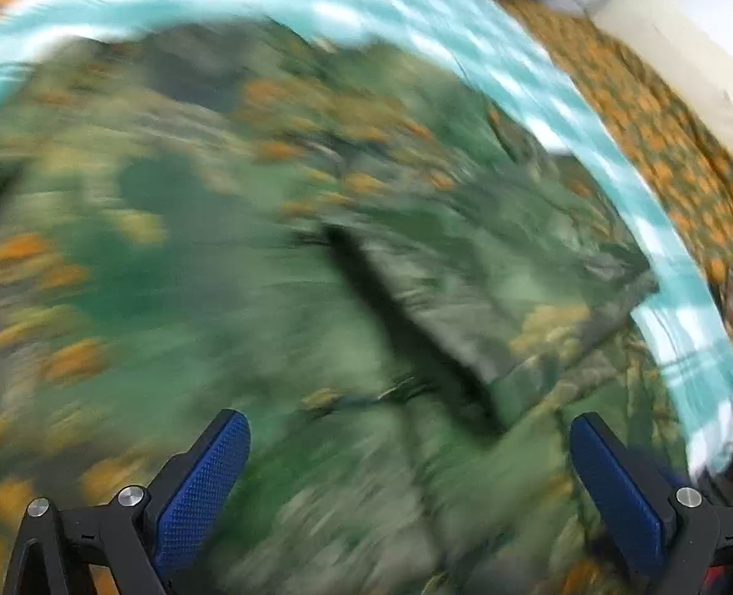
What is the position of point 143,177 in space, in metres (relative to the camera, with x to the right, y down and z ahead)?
(-0.133, -0.070, 0.189)

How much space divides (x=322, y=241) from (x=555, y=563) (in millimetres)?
225

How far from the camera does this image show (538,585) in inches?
5.57

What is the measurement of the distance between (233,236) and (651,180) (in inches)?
35.32

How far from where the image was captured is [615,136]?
0.734m

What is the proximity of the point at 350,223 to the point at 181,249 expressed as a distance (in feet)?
0.301

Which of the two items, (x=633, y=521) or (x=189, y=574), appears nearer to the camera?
(x=633, y=521)

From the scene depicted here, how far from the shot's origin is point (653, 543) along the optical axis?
1.93 inches

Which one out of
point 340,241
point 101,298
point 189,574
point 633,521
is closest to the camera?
point 633,521

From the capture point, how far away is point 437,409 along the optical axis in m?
0.181

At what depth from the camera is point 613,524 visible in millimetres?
66

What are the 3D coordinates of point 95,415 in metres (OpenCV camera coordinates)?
(-0.114, 0.047, 0.124)

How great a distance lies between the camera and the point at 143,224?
177 mm

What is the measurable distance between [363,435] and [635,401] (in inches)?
9.45

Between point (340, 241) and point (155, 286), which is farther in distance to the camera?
point (340, 241)

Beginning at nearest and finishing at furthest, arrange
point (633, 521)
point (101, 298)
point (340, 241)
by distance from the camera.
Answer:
point (633, 521) < point (101, 298) < point (340, 241)

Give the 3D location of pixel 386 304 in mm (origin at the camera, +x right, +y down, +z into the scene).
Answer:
(11, 4, 206)

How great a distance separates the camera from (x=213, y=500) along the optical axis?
0.276 ft

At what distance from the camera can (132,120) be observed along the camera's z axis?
0.201 metres

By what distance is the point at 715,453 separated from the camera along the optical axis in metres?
0.312

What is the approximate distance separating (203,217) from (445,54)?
0.523 meters

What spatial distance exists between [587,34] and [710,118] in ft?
1.936

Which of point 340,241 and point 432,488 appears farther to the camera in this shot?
point 340,241
